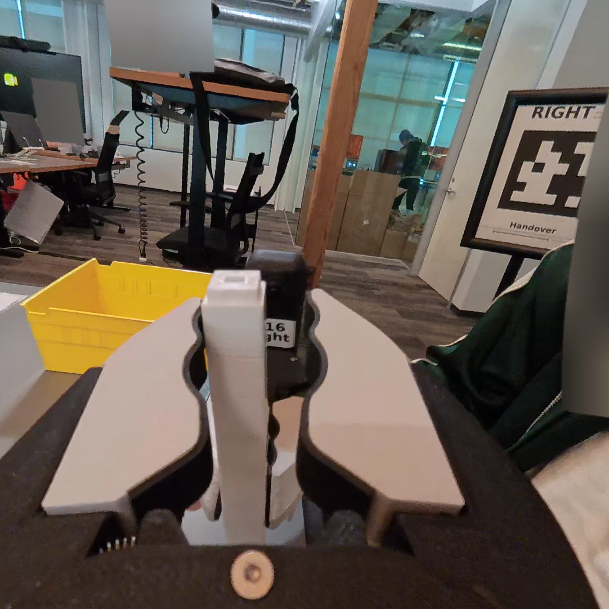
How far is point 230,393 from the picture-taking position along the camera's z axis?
127 millimetres

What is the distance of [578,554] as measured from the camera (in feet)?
0.876

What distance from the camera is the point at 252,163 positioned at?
2.044m

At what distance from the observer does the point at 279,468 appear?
0.176m

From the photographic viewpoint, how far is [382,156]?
4402 mm

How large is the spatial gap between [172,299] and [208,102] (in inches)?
52.59

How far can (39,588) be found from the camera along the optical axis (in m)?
0.042

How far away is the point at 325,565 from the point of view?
0.162 ft

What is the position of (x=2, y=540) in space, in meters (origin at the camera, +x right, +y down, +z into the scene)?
(-0.048, 0.037, 0.049)

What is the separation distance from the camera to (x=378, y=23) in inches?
181.62

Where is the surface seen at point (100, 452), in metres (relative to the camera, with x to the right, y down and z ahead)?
(-0.040, 0.029, 0.065)

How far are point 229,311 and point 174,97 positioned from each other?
1.844 meters

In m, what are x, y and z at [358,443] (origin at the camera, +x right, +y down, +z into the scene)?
(0.010, 0.028, 0.073)

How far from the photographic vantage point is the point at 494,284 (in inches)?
122.16

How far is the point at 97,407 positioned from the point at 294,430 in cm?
14.8
